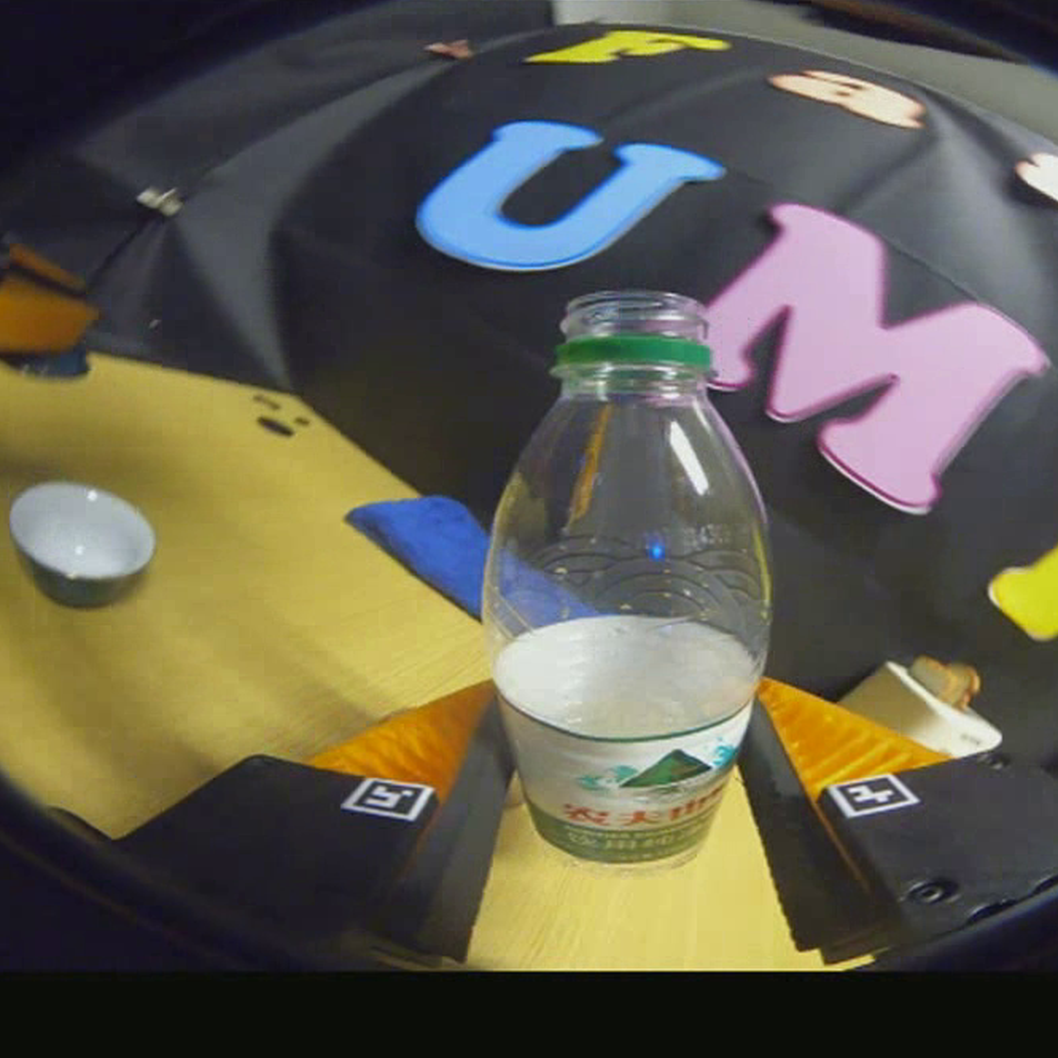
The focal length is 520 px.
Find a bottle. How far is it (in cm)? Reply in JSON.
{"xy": [624, 610], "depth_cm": 9.7}
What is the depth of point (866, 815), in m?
0.067
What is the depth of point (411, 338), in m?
0.633
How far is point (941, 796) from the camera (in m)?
0.068
